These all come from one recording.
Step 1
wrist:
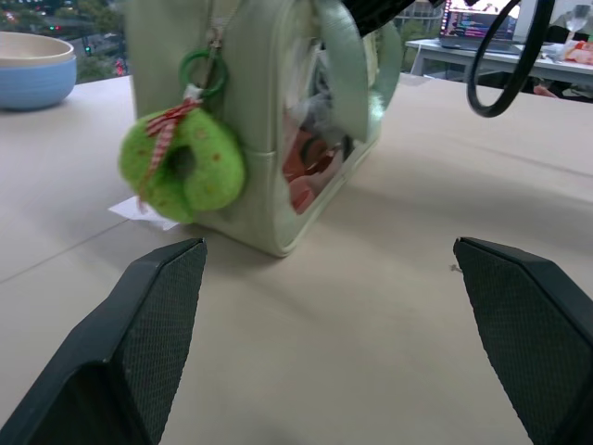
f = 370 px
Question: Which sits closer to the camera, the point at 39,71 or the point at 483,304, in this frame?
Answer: The point at 483,304

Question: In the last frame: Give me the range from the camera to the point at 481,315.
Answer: 89 mm

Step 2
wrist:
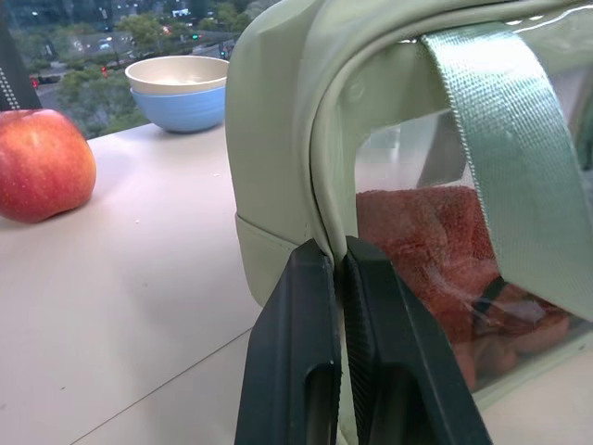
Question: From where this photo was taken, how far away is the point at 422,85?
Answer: 91 mm

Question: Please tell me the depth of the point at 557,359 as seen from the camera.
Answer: 171 mm

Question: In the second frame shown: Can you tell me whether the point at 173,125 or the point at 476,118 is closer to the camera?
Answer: The point at 476,118

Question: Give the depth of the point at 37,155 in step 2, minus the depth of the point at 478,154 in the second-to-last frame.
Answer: -105 mm

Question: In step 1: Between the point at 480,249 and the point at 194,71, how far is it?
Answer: 158 mm

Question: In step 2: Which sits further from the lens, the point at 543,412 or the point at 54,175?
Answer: The point at 54,175

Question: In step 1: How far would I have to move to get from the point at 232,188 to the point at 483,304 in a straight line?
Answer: 134 mm

